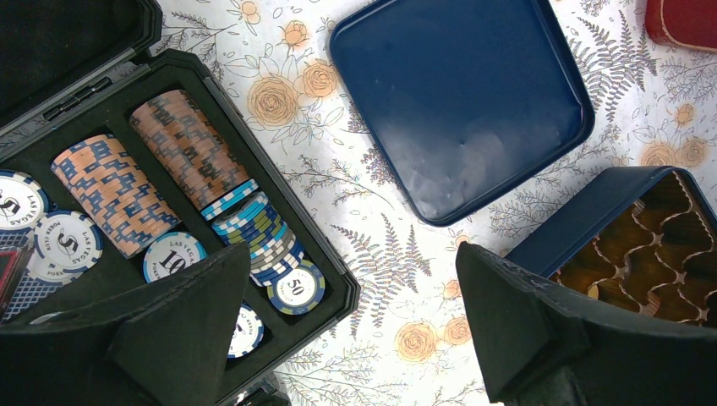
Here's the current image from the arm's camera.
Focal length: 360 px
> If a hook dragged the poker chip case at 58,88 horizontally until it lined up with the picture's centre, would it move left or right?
right
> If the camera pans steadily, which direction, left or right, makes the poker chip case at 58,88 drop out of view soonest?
right
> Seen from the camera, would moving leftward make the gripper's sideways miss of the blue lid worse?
yes
